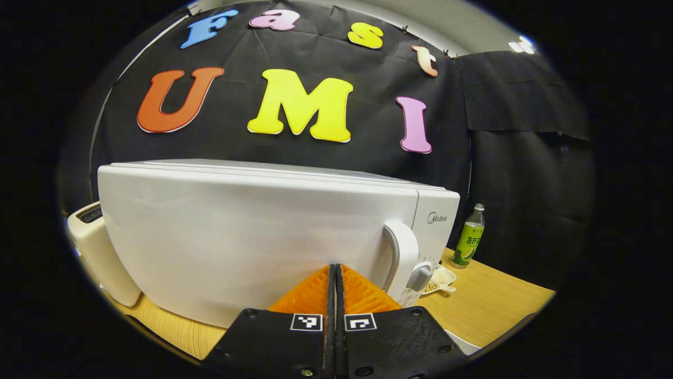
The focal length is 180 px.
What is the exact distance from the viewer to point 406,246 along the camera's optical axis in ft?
0.40

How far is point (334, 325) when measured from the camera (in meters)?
0.07

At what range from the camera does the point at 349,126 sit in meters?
0.60

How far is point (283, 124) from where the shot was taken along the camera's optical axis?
0.53 m

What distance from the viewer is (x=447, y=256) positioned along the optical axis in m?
0.46

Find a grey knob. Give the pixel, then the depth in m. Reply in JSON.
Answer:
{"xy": [420, 276], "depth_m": 0.169}

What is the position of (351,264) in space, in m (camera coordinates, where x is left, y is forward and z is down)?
(-0.013, 0.139, 0.071)

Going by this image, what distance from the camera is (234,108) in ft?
1.49

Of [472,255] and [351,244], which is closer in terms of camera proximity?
[351,244]

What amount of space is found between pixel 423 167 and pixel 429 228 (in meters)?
0.66

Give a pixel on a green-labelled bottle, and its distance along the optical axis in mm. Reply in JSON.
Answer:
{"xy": [469, 236], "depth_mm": 362}

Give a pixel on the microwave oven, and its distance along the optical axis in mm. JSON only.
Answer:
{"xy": [247, 232], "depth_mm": 108}

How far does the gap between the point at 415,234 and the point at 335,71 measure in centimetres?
70.7

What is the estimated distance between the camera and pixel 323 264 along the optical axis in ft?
0.43

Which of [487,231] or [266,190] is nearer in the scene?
[266,190]

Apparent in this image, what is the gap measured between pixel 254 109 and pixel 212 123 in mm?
146

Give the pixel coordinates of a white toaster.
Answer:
(98, 249)

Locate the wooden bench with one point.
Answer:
[500,293]

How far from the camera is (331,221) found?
4.97 inches

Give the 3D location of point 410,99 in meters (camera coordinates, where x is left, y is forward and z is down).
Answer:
(-0.334, 0.669, -0.460)

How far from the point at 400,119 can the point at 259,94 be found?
1.812 ft

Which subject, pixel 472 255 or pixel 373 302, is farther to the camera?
pixel 472 255
